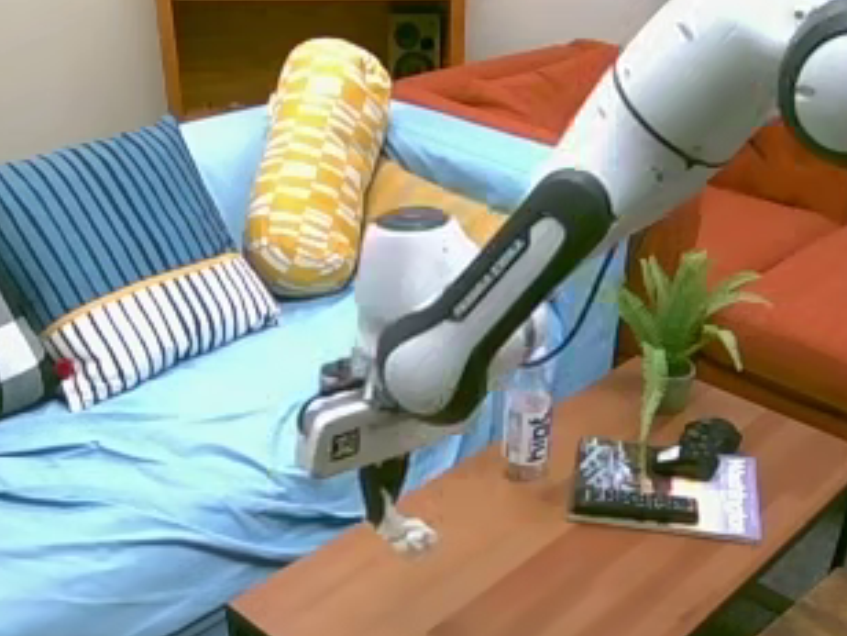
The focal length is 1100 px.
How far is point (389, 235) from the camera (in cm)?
96.6
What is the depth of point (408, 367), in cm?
90.1
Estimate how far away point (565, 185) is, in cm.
80.1
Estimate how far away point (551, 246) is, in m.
0.819
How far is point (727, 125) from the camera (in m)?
0.769
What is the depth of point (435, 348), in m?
0.887
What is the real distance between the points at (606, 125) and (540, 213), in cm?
7.8
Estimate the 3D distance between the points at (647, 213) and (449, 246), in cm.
20.7
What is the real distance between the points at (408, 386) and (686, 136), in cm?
29.2
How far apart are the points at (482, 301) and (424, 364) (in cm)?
7.4
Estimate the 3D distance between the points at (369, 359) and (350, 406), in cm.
4.9
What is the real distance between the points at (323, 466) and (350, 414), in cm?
5.9
